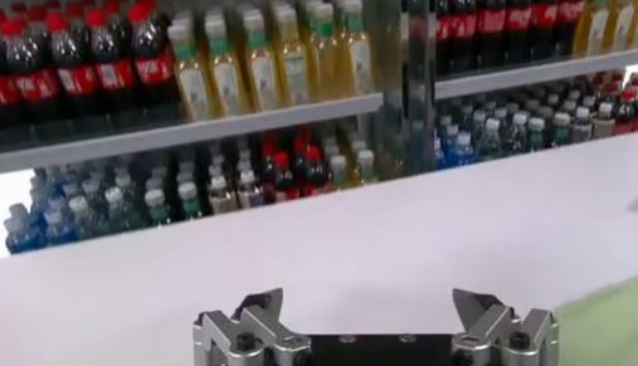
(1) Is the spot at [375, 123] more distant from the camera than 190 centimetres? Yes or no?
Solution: No
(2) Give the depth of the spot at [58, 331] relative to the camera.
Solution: ~31.6 centimetres
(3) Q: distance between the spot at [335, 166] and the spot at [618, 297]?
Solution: ~77.0 centimetres
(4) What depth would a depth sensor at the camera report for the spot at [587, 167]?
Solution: ~43.8 centimetres
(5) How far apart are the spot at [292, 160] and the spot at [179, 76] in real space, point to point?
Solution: ~32.8 centimetres
